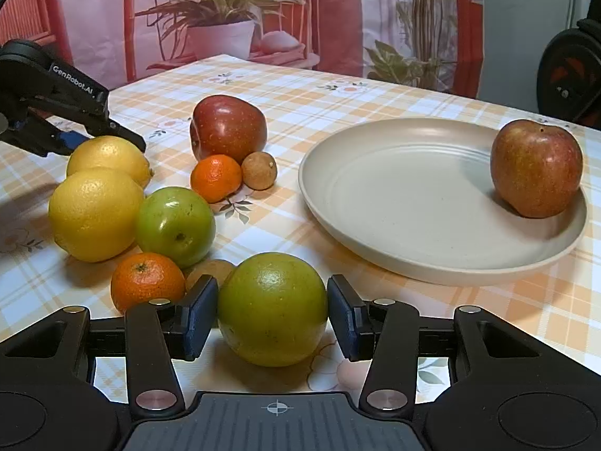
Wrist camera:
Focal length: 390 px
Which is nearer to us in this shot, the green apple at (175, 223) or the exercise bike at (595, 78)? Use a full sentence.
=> Between the green apple at (175, 223) and the exercise bike at (595, 78), the one more in the foreground is the green apple.
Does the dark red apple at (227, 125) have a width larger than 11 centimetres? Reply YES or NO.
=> NO
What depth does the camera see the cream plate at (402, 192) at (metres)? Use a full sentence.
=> The cream plate at (402, 192) is at a depth of 0.259 metres.
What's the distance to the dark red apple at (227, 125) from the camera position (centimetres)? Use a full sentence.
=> From the lens, the dark red apple at (227, 125) is about 27.8 centimetres away.
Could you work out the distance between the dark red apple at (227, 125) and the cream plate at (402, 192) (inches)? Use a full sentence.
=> Between the dark red apple at (227, 125) and the cream plate at (402, 192), the distance is 5.2 inches.
